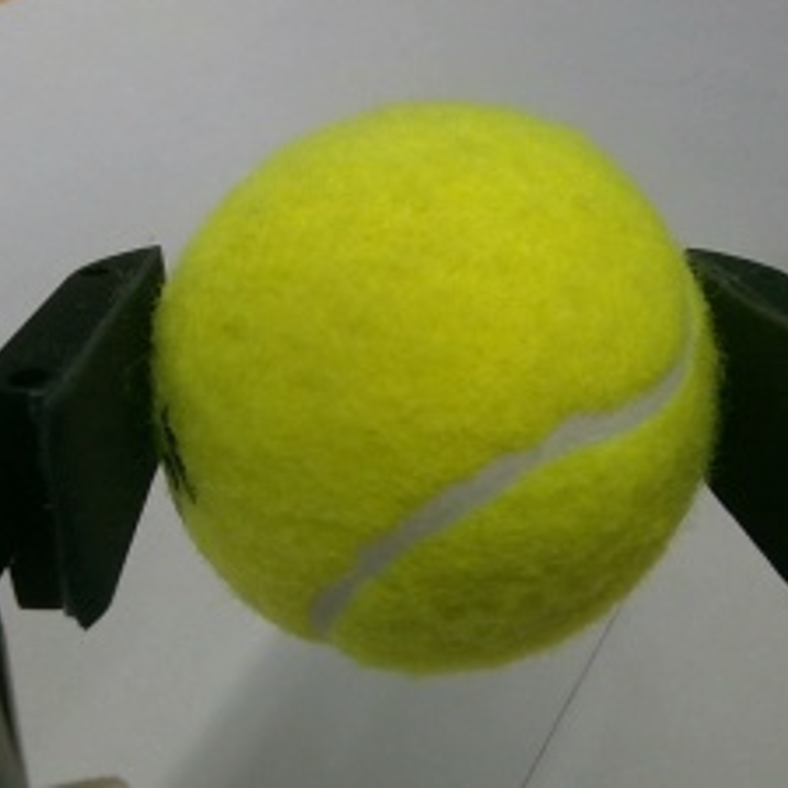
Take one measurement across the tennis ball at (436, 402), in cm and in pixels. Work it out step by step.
Actual size: about 5.3 cm
Opposite edges: (436, 103), (436, 670)
Size in the image = 670 - 103 = 567 px
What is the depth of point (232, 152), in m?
0.265
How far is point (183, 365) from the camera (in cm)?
6.9
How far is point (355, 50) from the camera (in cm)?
30.4
